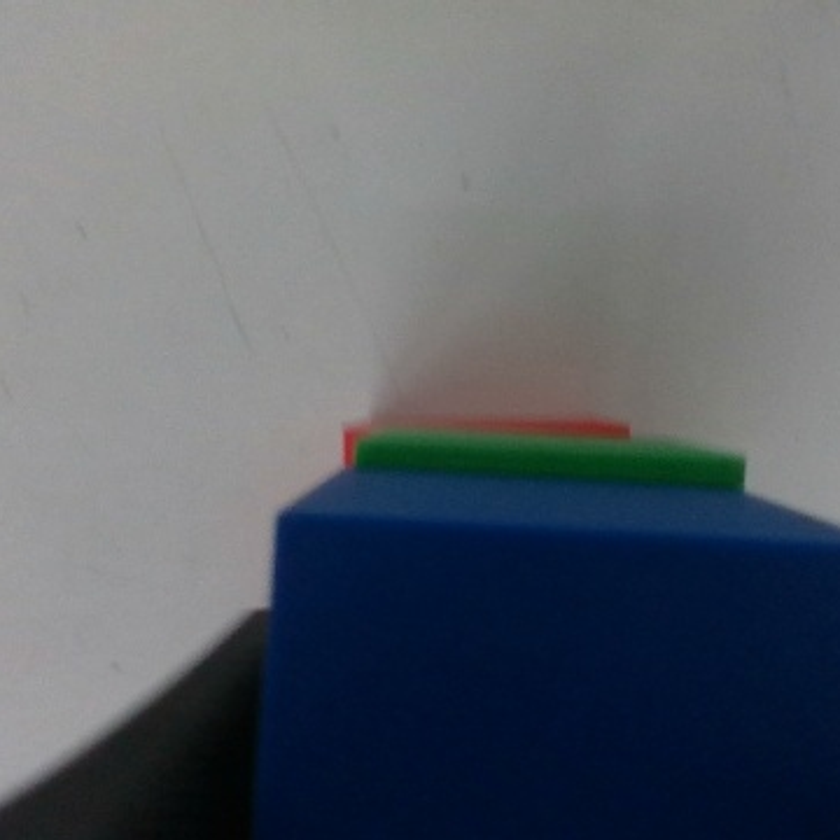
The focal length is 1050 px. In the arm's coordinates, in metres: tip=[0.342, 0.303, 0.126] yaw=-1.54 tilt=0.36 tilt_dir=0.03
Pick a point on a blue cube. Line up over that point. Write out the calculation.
Blue cube: pixel (579, 654)
Where the gripper would land: (542, 699)
Offset right in the picture ≈ 0.002 m
Offset up in the picture ≈ 0.009 m
Picture right, in the arm's axes = (cos(yaw), sin(yaw)) = (cos(-1.54), sin(-1.54)) = (0.031, -1.000)
Picture up, in the arm's axes = (-sin(yaw), cos(yaw)) = (1.000, 0.031)
Move = offset right · picture right + offset up · picture up = 0.002 · (0.031, -1.000) + 0.009 · (1.000, 0.031) = (0.009, -0.002) m
New position = tip + move = (0.342, 0.303) + (0.009, -0.002) = (0.351, 0.301) m
Length of the move = √(0.009² + (-0.002)²) = 0.009 m
Lined up to begin with (within 0.02 m)? 0.009 < 0.02, so yes
